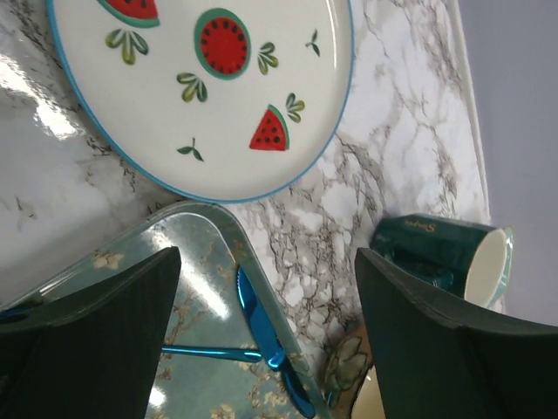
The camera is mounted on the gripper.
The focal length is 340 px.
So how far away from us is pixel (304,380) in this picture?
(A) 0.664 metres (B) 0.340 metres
(B) 0.340 metres
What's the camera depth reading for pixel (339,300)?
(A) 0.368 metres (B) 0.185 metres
(A) 0.368 metres
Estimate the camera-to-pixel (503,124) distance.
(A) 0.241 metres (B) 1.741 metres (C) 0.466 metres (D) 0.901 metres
(C) 0.466 metres
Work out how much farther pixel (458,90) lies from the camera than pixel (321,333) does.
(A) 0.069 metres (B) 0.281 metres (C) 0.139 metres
(A) 0.069 metres
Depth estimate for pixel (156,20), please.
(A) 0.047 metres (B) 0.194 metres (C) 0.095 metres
(B) 0.194 metres
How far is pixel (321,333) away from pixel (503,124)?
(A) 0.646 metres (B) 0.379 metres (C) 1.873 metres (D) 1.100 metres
(B) 0.379 metres
